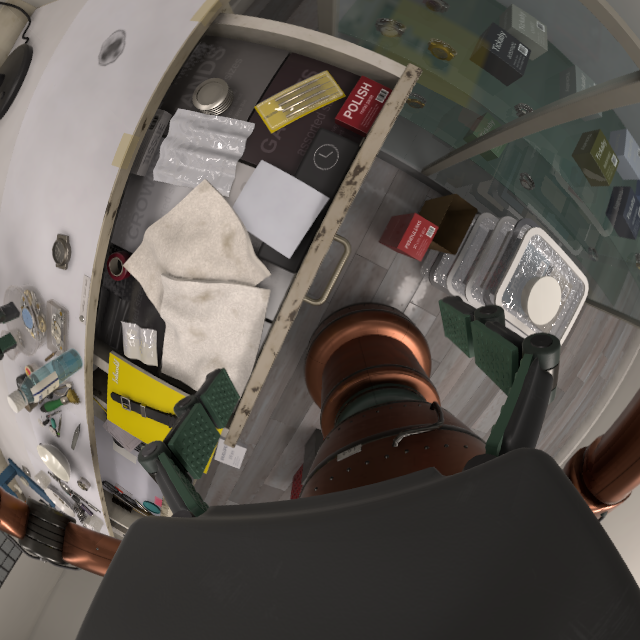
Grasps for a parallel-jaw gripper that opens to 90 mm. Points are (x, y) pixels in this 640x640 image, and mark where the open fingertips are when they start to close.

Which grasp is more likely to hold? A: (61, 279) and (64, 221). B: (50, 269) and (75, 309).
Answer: A

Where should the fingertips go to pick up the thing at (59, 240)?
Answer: [[49, 246], [78, 256]]

